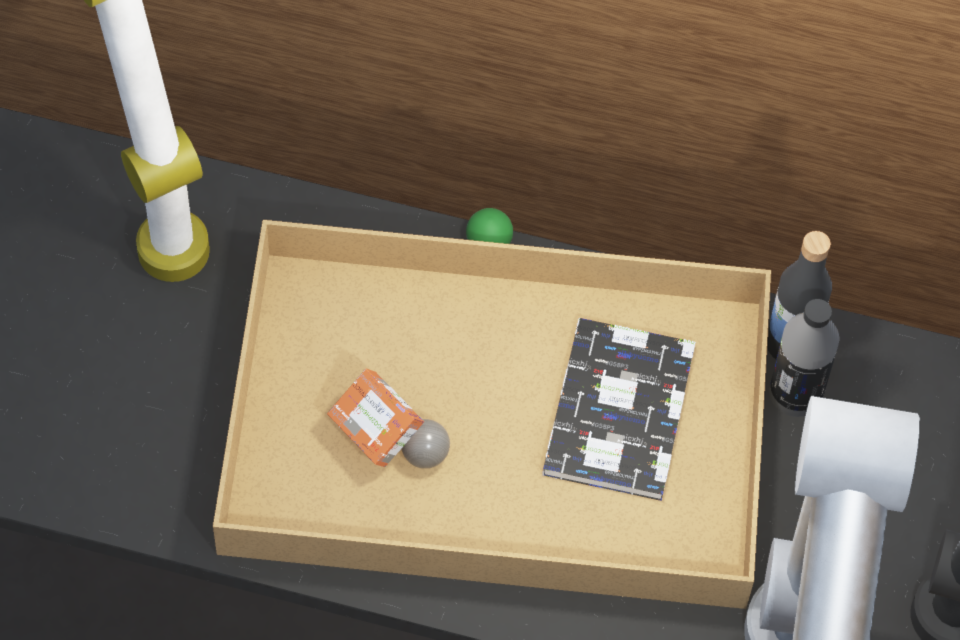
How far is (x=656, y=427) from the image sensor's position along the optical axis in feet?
10.441

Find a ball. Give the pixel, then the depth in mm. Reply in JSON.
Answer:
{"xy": [490, 227], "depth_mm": 3268}

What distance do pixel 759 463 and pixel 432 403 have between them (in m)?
0.391

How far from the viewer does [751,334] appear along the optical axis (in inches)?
128.57

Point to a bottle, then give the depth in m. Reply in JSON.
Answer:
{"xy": [804, 359], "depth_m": 3.098}

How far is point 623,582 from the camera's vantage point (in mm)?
3067

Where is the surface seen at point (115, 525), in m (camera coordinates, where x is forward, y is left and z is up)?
(3.126, 0.414, -0.233)

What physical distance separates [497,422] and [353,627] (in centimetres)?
86.7

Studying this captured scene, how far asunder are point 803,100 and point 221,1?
798 mm

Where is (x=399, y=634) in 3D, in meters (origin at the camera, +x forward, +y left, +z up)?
(3.974, 0.116, -0.454)

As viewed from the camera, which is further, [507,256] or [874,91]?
[874,91]

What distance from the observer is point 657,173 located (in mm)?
3803

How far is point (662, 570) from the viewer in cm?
303.4

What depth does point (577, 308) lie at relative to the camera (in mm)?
3277

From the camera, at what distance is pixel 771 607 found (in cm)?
293.8

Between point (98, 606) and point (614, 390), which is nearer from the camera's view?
point (614, 390)

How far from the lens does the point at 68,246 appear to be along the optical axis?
10.839 feet

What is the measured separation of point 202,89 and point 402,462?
37.47 inches
